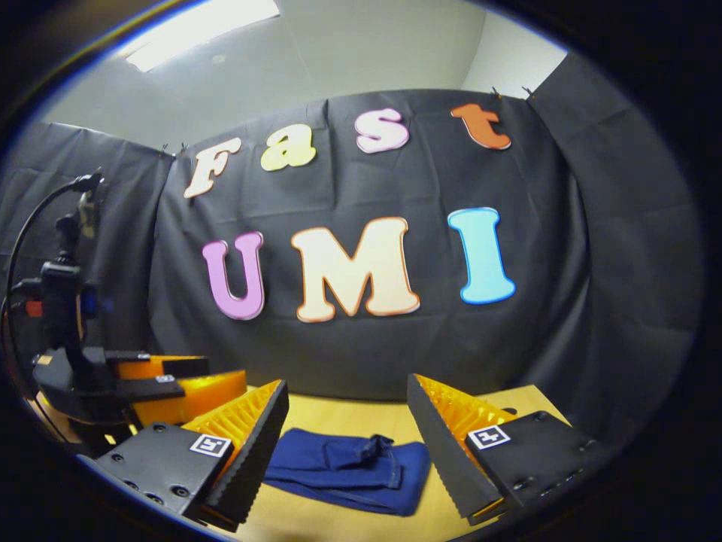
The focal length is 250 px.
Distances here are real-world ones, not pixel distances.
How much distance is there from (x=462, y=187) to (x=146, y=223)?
1483mm

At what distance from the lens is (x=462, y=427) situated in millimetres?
75

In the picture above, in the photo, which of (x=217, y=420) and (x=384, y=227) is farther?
(x=384, y=227)

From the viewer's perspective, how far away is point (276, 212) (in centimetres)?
78.7

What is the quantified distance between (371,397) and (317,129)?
1.175m

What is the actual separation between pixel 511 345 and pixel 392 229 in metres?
0.534

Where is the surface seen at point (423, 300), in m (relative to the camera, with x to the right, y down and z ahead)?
(0.177, 0.094, 0.654)

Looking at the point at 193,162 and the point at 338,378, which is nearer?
the point at 338,378

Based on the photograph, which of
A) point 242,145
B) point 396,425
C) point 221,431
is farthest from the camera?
point 242,145

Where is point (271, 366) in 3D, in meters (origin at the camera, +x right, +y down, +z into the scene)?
(-0.314, 0.385, 0.753)

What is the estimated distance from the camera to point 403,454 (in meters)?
0.356

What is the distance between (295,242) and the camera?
2.475 feet

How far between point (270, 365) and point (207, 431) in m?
0.798

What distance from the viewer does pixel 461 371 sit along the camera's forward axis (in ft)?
2.021

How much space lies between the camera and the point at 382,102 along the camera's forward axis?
80.2 centimetres

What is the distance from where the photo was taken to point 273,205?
2.609 ft

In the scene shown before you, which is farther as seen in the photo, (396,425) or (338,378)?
(338,378)

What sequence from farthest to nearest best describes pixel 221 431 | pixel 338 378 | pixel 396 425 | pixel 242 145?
1. pixel 242 145
2. pixel 338 378
3. pixel 396 425
4. pixel 221 431

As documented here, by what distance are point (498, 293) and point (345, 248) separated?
0.477m

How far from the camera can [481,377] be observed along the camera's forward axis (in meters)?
0.603

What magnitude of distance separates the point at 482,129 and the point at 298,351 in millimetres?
1146

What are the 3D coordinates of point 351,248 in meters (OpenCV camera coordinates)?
(-0.028, -0.078, 0.719)

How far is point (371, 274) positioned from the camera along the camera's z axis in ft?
2.281
